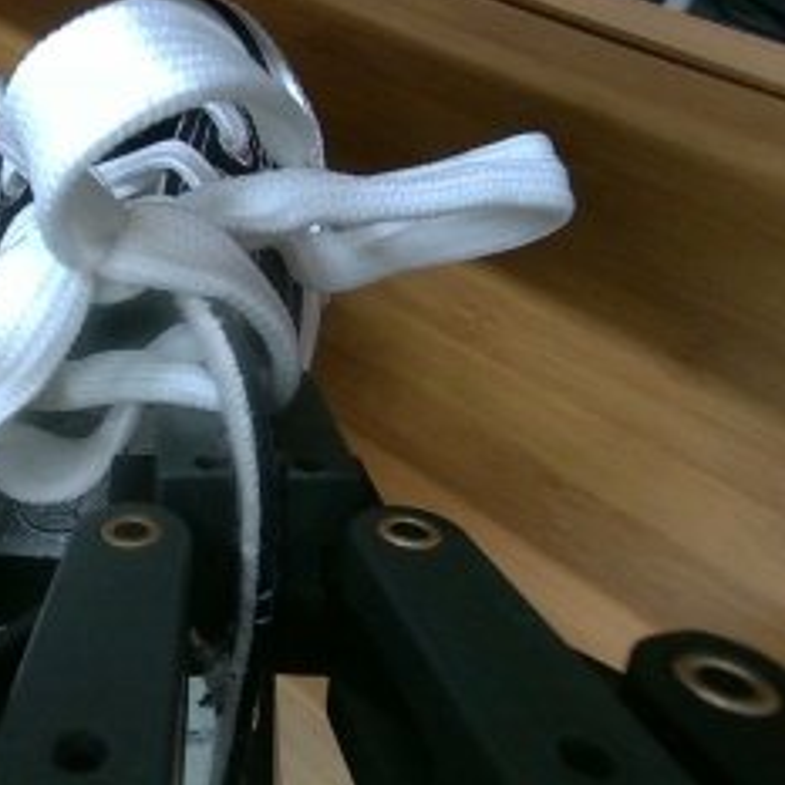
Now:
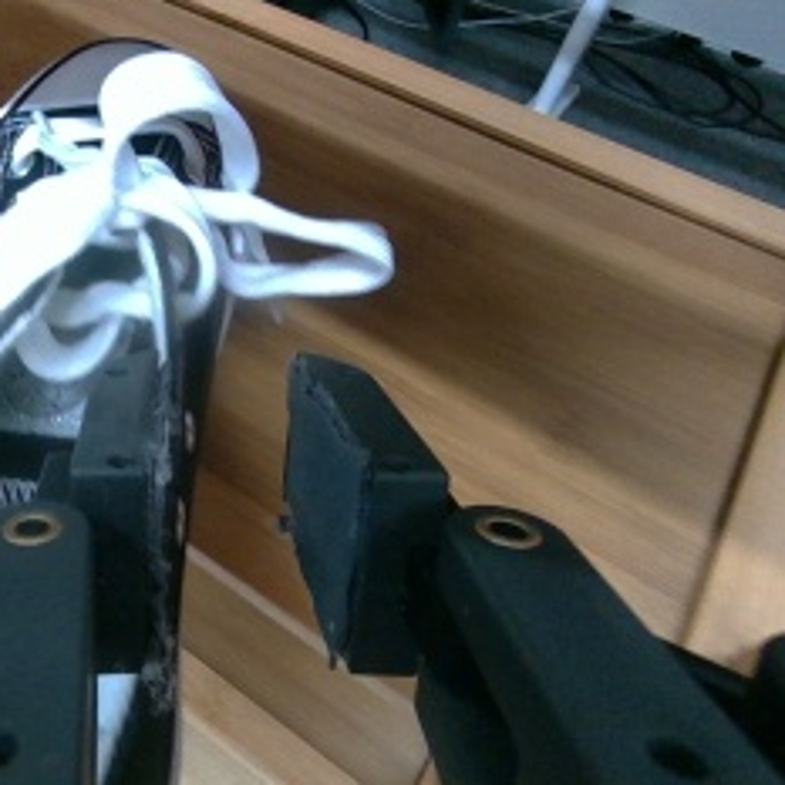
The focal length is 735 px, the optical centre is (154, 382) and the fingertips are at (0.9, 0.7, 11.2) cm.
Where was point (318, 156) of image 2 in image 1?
[412, 66]
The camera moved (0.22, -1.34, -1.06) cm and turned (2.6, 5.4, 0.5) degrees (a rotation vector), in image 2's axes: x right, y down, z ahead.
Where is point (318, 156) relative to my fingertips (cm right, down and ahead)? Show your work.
In image 1: (412, 66)
Lens distortion: small
Corrected for the turn = (412, 66) rotated by (-2.6, -5.4, -0.5) degrees = (330, 111)
Disparity in y = 111 - 156 = -45 px
Pixels from centre = 111 - 382 = -271 px
Depth = (focal length * move down - pixels from centre * move ahead) / disparity = (735 * (-1.34) - (-271) * (-1.06)) / (-45) = (-984.9 - 287.26) / (-45) = -1272.16 / (-45) = 28.3 cm
Right of the camera = (x - centre x) * depth / focal length = (318 - 154) * 28.3 / 735 = 6.3 cm
Down from the camera = (y - centre y) * depth / focal length = (156 - 382) * 28.3 / 735 = -8.7 cm
Offset = (right, down, depth) - fingertips = (6.3, -8.7, 28.3) - (0.9, 0.7, 11.2) = (5.4, -9.4, 17.1) cm
Between the fingers? no
